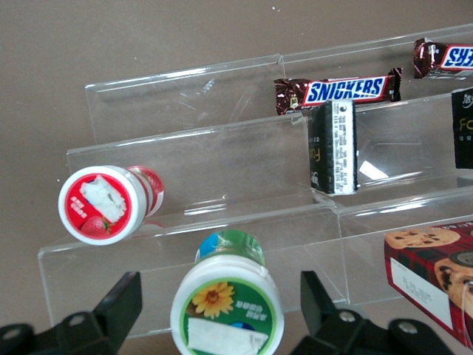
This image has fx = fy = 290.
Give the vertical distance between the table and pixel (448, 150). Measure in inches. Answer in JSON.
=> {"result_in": 2.9}
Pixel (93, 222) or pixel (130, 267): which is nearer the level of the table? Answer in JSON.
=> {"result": "pixel (130, 267)"}
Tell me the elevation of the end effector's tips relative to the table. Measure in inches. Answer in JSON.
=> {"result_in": 8.4}
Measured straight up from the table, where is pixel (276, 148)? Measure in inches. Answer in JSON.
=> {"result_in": 2.2}
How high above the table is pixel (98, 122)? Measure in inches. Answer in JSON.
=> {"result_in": 0.0}
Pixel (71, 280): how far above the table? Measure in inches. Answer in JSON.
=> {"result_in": 5.9}
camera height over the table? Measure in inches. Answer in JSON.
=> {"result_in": 14.4}
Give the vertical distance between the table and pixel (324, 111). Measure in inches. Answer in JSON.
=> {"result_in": 5.5}
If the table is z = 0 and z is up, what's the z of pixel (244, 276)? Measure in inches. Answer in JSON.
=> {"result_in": 9.3}
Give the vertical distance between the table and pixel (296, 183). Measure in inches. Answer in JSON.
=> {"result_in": 2.0}
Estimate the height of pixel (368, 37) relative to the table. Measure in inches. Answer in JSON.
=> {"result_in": 0.0}
